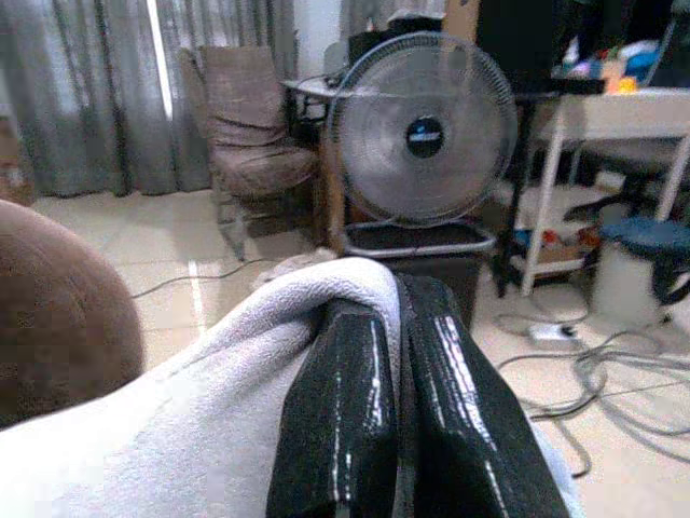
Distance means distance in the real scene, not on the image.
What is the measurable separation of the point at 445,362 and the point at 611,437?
3.753ft

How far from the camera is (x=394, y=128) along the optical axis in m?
1.025

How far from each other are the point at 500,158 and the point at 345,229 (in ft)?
1.447

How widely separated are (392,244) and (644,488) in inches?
28.52

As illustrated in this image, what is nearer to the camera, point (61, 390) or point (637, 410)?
point (61, 390)

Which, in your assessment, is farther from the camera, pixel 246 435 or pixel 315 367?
pixel 246 435

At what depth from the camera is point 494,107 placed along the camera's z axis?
3.430 ft

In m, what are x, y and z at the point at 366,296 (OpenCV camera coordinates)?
(0.003, 0.007, 0.082)

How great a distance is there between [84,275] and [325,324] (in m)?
0.564

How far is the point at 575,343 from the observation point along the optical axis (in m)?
1.256

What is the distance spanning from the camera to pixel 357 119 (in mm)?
1032

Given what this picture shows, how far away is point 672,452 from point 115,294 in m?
1.127

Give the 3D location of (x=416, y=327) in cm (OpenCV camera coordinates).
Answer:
(1.1, 1.2, 7.4)

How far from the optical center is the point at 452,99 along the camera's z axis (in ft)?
3.382

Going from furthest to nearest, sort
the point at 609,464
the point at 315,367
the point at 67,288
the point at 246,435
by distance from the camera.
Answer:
the point at 609,464, the point at 67,288, the point at 246,435, the point at 315,367

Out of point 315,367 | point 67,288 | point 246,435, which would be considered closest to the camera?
point 315,367

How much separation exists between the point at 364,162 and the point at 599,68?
0.847 m

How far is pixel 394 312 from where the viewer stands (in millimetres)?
81

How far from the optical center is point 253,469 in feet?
0.295

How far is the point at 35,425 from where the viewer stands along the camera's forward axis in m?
0.130

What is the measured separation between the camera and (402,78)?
1.022 metres

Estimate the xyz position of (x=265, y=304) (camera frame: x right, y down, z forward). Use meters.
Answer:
(-0.018, 0.010, 0.094)

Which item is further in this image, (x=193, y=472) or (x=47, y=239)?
(x=47, y=239)
